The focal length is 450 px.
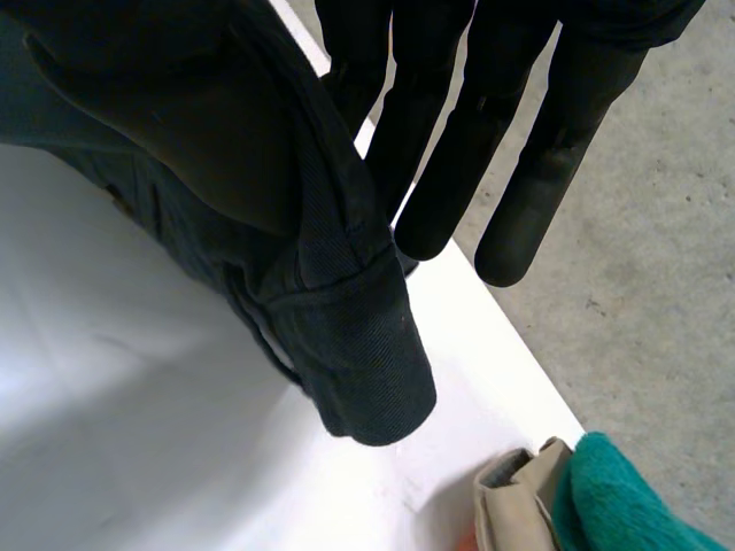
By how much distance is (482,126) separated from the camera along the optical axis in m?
0.131

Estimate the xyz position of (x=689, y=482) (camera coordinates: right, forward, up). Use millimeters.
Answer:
(416, 571, -269)

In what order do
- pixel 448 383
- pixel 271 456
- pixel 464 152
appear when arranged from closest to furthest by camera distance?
1. pixel 464 152
2. pixel 271 456
3. pixel 448 383

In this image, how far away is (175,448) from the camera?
0.229 m

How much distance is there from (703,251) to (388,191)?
1.786ft

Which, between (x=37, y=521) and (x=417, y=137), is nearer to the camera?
(x=417, y=137)

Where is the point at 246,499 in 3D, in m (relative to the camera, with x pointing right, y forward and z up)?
(-0.062, 0.239, -0.122)

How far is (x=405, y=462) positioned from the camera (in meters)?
0.337

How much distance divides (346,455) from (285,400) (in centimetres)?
5.7

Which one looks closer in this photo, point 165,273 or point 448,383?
point 165,273

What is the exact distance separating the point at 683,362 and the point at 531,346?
0.593ft

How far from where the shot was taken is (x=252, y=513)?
0.238 metres

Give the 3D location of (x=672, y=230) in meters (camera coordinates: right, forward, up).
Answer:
(0.366, 0.531, 0.049)

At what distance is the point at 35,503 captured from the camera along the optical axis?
0.594ft

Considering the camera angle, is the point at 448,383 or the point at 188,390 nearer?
the point at 188,390

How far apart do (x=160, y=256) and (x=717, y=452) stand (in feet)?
2.179

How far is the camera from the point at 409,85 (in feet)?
0.427

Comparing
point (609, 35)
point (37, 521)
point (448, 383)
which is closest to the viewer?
point (609, 35)

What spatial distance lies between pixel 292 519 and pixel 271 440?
45 millimetres

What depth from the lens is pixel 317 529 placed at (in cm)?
25.8

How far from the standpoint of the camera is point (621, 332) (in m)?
0.580

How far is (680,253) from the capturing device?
1.742ft

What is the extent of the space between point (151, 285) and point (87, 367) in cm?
6.3
